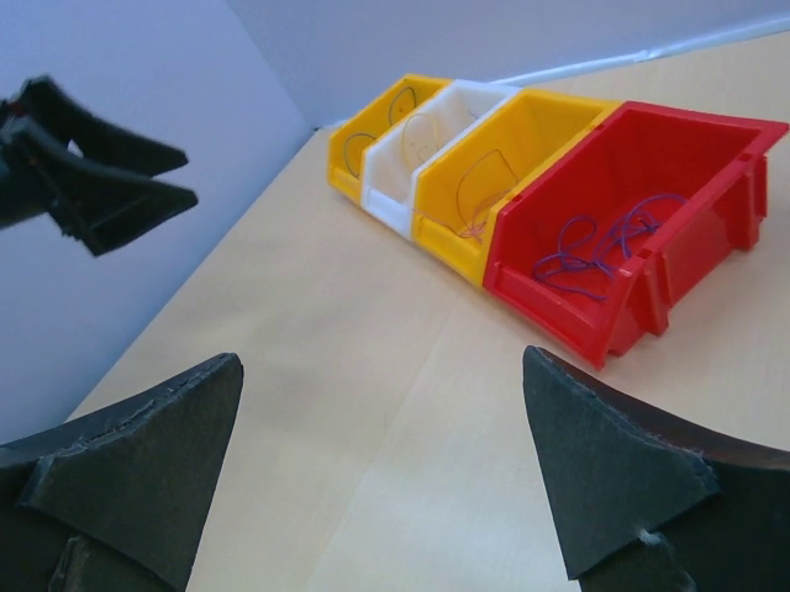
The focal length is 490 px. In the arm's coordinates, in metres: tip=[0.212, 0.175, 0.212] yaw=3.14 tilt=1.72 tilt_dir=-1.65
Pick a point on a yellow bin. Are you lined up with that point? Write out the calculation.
Yellow bin: pixel (462, 191)
Going straight down, the gripper lands at: (563, 576)
Gap right in the picture: about 0.000 m
Gap up in the picture: about 0.351 m
Picture right, in the arm's axes = (cos(yaw), sin(yaw)) = (cos(3.14), sin(3.14)) = (-1.000, 0.002)
Picture up, in the arm's axes = (-sin(yaw), cos(yaw)) = (-0.002, -1.000)
Move = gap right * picture right + gap up * picture up = 0.000 * (-1.000, 0.002) + 0.351 * (-0.002, -1.000) = (-0.001, -0.351) m
New position = tip + move = (0.212, 0.175) + (-0.001, -0.351) = (0.211, -0.176) m
Distance to move = sqrt((-0.001)^2 + (-0.351)^2) = 0.351 m
Lined up (within 0.02 m)? 0.351 >= 0.02, so no
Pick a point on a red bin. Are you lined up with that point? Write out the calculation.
Red bin: pixel (648, 151)
Going straight down, the gripper lands at: (563, 576)
Gap right in the picture: about 0.154 m
Gap up in the picture: about 0.256 m
Picture right, in the arm's axes = (cos(yaw), sin(yaw)) = (cos(3.14), sin(3.14)) = (-1.000, 0.002)
Picture up, in the arm's axes = (-sin(yaw), cos(yaw)) = (-0.002, -1.000)
Move = gap right * picture right + gap up * picture up = 0.154 * (-1.000, 0.002) + 0.256 * (-0.002, -1.000) = (-0.155, -0.256) m
New position = tip + move = (0.212, 0.175) + (-0.155, -0.256) = (0.057, -0.081) m
Distance to move = sqrt((-0.155)^2 + (-0.256)^2) = 0.299 m
Lined up (within 0.02 m)? 0.299 >= 0.02, so no
